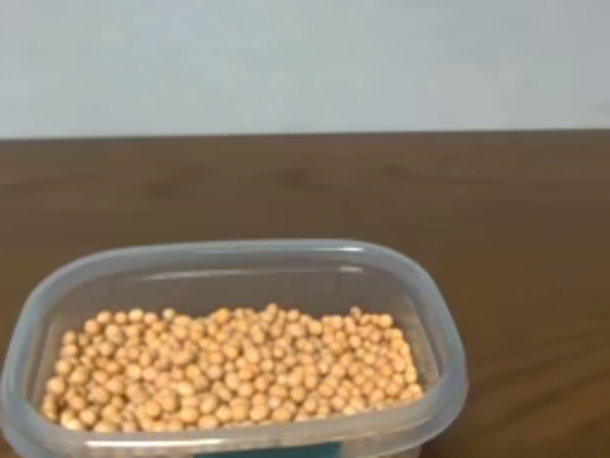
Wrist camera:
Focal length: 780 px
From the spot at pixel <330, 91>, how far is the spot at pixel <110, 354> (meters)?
0.363
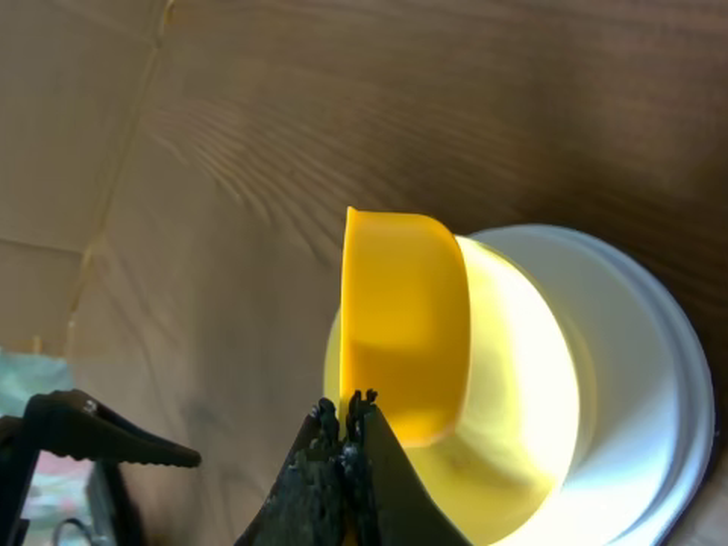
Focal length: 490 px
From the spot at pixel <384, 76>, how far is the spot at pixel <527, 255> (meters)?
0.212
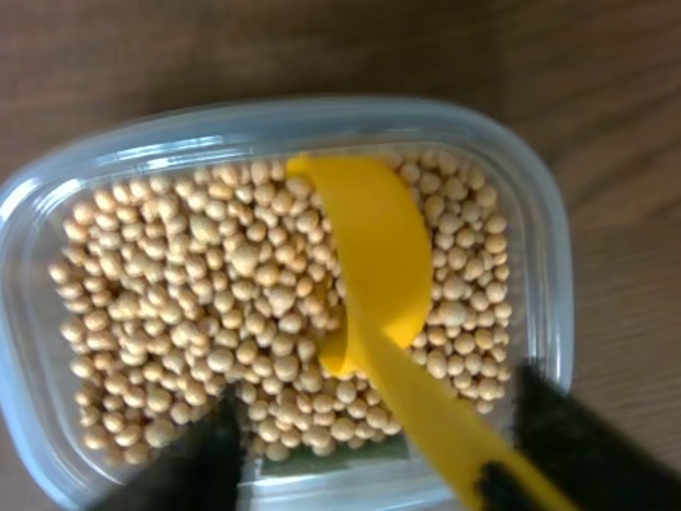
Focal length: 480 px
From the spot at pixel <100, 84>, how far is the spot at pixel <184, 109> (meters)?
0.032
